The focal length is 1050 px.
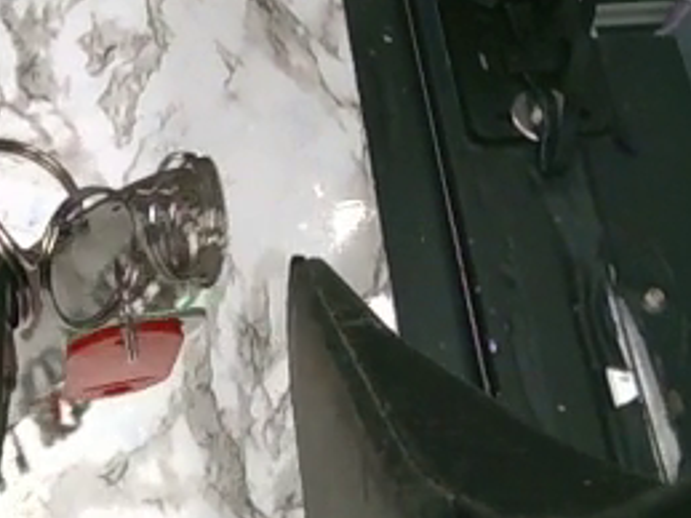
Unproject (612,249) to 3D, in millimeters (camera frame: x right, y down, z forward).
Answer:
(118, -6, 491)

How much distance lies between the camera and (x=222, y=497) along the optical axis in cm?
42.5

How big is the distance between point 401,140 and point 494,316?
94 mm

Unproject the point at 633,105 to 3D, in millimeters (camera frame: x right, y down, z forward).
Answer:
(137, -75, 522)

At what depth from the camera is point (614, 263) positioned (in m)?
0.489

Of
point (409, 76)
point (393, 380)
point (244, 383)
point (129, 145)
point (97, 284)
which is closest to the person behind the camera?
point (393, 380)

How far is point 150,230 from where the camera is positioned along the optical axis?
16.5 centimetres

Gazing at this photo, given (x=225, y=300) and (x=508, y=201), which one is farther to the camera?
(x=508, y=201)

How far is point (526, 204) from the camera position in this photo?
1.628 ft

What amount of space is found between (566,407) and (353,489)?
14.88 inches

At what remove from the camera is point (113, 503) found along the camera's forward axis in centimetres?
41.7

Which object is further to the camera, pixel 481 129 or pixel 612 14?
pixel 612 14

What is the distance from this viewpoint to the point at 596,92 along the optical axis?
20.39 inches

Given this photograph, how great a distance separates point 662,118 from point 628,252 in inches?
2.98

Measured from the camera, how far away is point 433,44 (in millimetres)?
524

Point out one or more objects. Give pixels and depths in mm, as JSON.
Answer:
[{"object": "red-headed key", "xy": [118, 356], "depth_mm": 173}]

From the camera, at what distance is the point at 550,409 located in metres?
0.461

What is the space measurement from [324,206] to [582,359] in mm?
129
